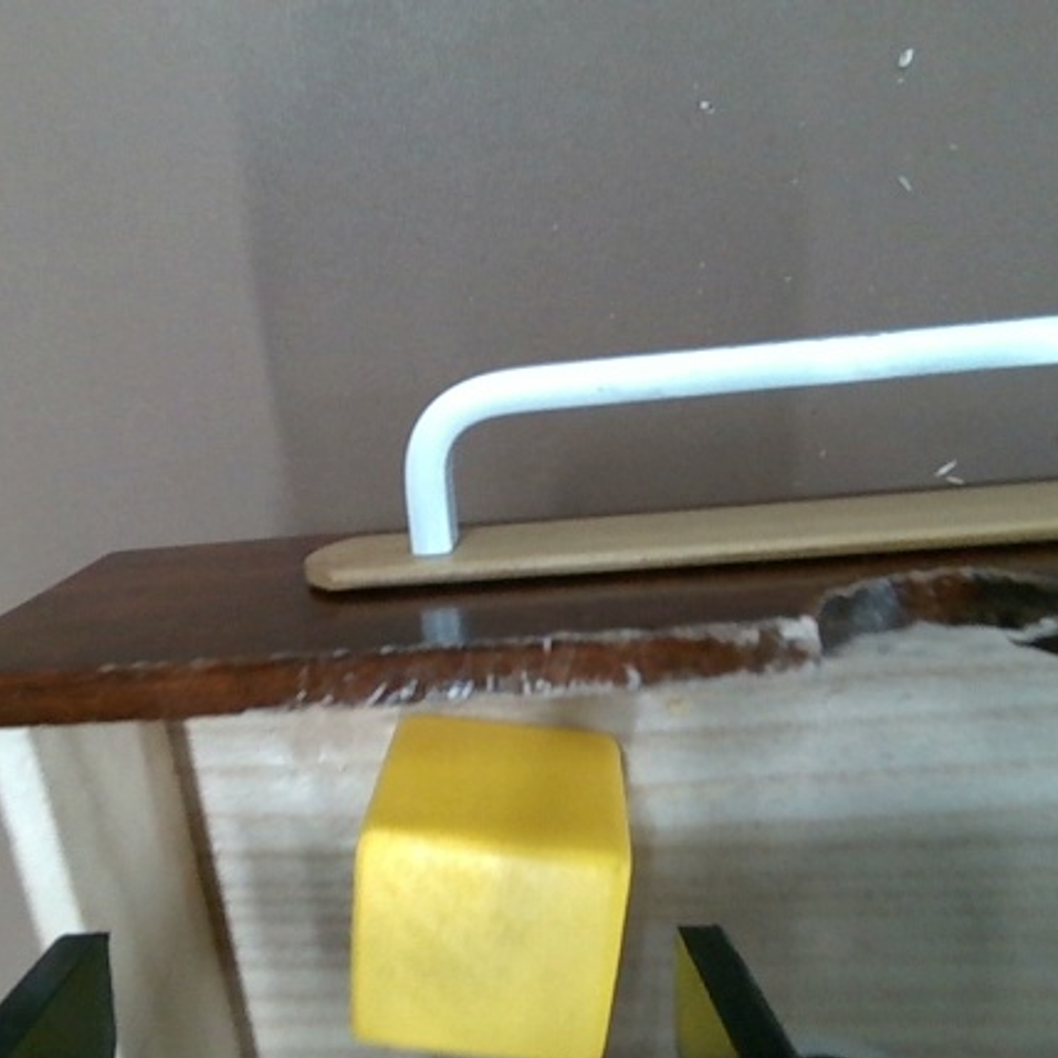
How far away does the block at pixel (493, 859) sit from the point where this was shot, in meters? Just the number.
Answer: 0.162
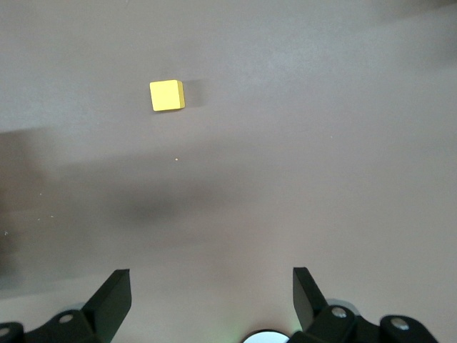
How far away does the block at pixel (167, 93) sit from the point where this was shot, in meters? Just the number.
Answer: 0.475
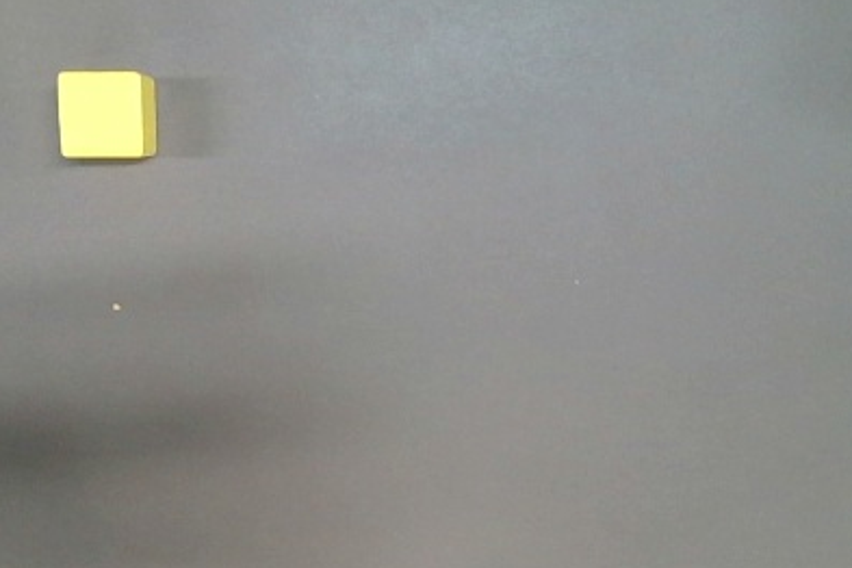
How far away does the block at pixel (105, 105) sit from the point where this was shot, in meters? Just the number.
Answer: 0.484
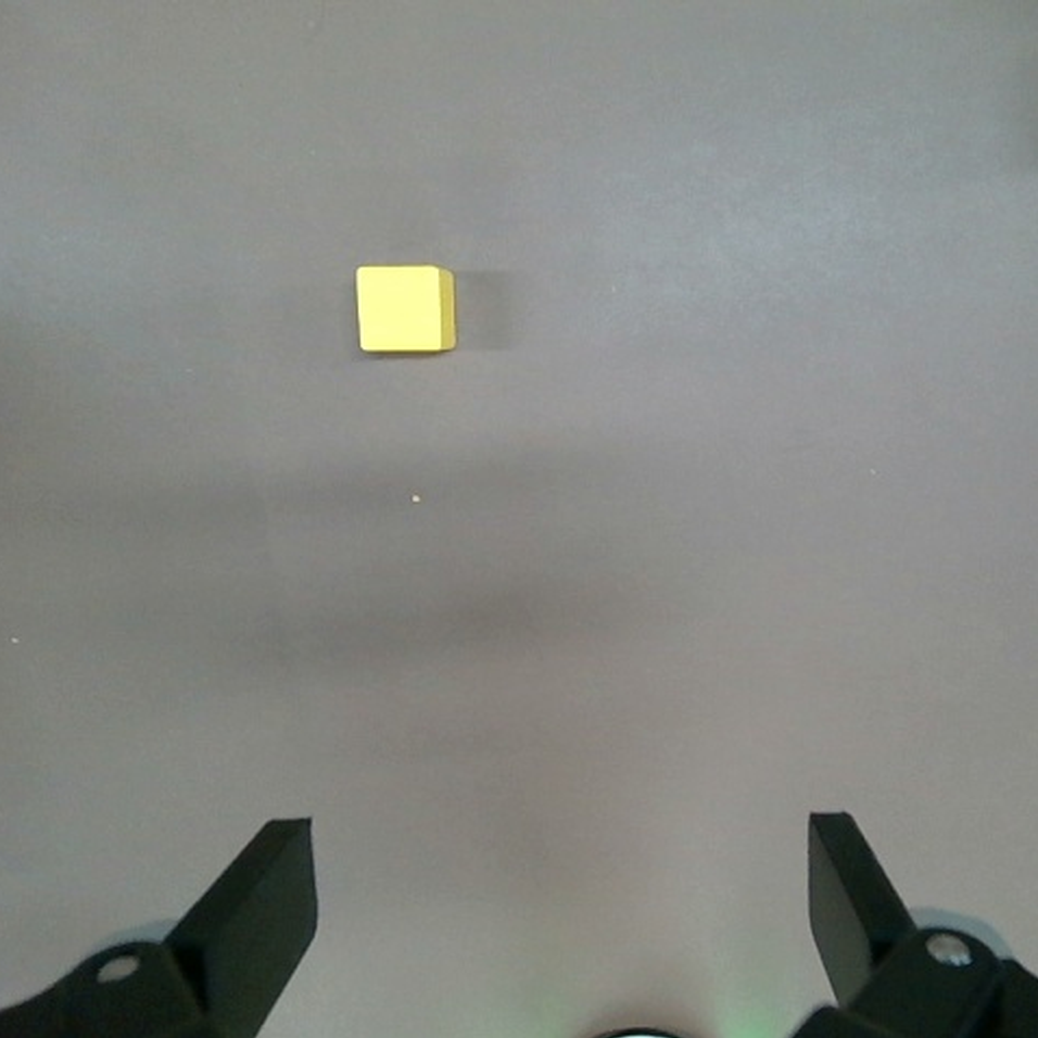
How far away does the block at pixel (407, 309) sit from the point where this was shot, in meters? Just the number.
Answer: 0.490
